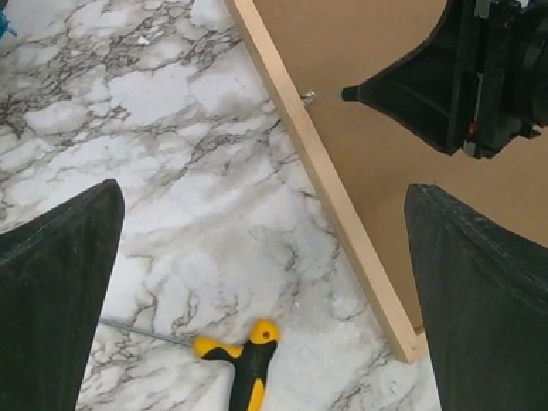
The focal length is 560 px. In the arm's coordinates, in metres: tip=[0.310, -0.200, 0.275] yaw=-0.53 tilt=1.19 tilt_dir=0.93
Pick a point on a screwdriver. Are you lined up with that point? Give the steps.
Screwdriver: at (251, 357)
Going straight down, the gripper lands at: (180, 263)
Error right in the image ≈ 0.049 m
Error up in the image ≈ -0.062 m
Image right, in the arm's axes = (cos(yaw), sin(yaw)) = (cos(-0.53), sin(-0.53)) = (0.863, -0.506)
Image up, in the arm's axes = (-sin(yaw), cos(yaw)) = (0.506, 0.863)
Move = error right × image right + error up × image up = 0.049 × (0.863, -0.506) + (-0.062) × (0.506, 0.863) = (0.011, -0.078) m
New position = tip + move = (0.310, -0.200) + (0.011, -0.078) = (0.321, -0.278) m
Distance to move = √(0.011² + (-0.078)²) = 0.079 m
Lined up (within 0.02 m)? 0.079 ≥ 0.02, so no
